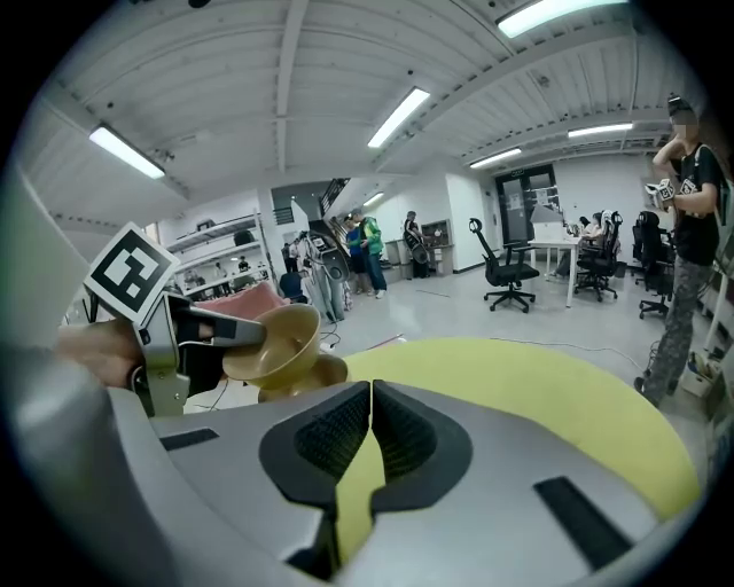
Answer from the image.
Of the point at (514,366) and the point at (407,167), the one in front from the camera's view is the point at (514,366).
Of the point at (338,161) and the point at (259,291), the one in front from the camera's view is the point at (259,291).
Of the point at (359,290) and the point at (231,232), the one in front from the camera's view is the point at (231,232).
From where the picture was taken, the point at (426,311) is about 235 cm away.
Between the point at (359,290) and the point at (514,366), the distance is 397 cm.
